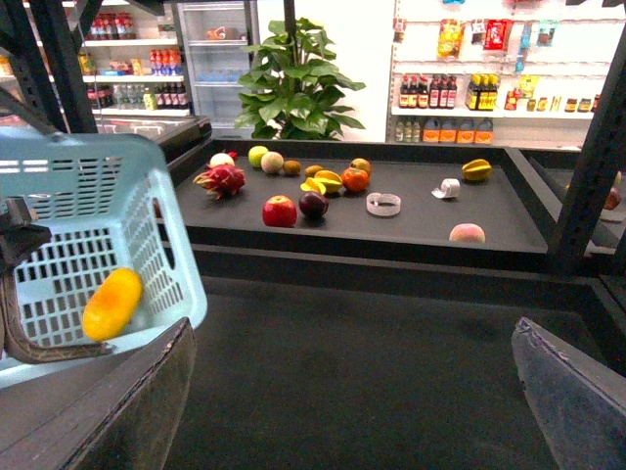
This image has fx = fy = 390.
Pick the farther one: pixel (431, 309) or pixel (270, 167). pixel (270, 167)
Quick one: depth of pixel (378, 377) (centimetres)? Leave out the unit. 62.8
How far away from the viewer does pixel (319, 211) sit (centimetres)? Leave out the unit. 107.4
